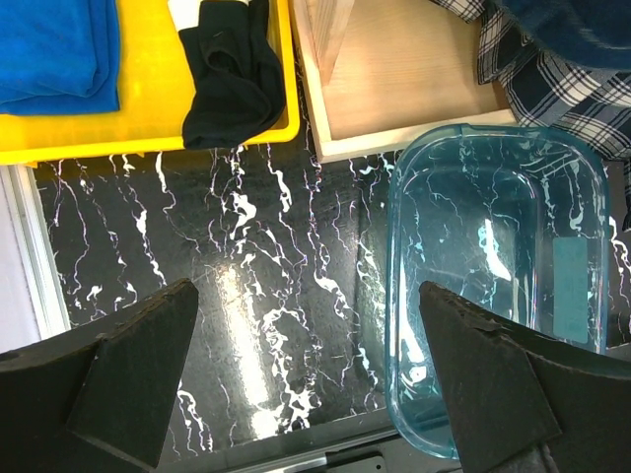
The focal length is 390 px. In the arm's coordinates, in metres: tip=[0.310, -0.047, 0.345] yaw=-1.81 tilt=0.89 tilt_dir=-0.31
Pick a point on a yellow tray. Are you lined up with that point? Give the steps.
Yellow tray: pixel (156, 89)
Going straight down, the gripper lands at: (293, 260)
Offset right in the picture ≈ -0.168 m
Offset up in the picture ≈ 0.205 m
Picture right, in the arm's axes = (cos(yaw), sin(yaw)) = (cos(-1.81), sin(-1.81)) = (-0.237, -0.972)
Picture up, in the arm's axes = (-sin(yaw), cos(yaw)) = (0.972, -0.237)
Move = offset right × picture right + offset up × picture up = -0.168 × (-0.237, -0.972) + 0.205 × (0.972, -0.237) = (0.239, 0.115) m
Target = tip + move = (0.310, -0.047) + (0.239, 0.115) = (0.549, 0.068) m
Distance to move = √(0.239² + 0.115²) = 0.265 m
Lined up (within 0.02 m)? 0.265 ≥ 0.02, so no
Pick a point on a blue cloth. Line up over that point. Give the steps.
Blue cloth: pixel (53, 91)
Going straight down, the gripper lands at: (293, 260)
Offset right in the picture ≈ -0.265 m
Offset up in the picture ≈ 0.184 m
Picture right, in the arm's axes = (cos(yaw), sin(yaw)) = (cos(-1.81), sin(-1.81)) = (-0.237, -0.972)
Picture up, in the arm's axes = (-sin(yaw), cos(yaw)) = (0.972, -0.237)
Move = offset right × picture right + offset up × picture up = -0.265 × (-0.237, -0.972) + 0.184 × (0.972, -0.237) = (0.242, 0.214) m
Target = tip + move = (0.310, -0.047) + (0.242, 0.214) = (0.552, 0.167) m
Distance to move = √(0.242² + 0.214²) = 0.323 m
Lined up already (within 0.02 m)? 0.323 ≥ 0.02, so no
